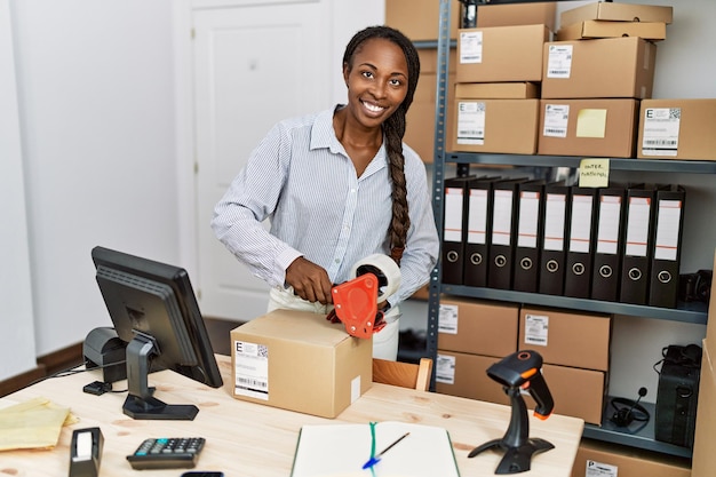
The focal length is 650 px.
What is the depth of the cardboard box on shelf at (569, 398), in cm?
221.7
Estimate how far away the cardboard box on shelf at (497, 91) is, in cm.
221.7
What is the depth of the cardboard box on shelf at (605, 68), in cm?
208.2
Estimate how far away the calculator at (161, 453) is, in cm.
112.8
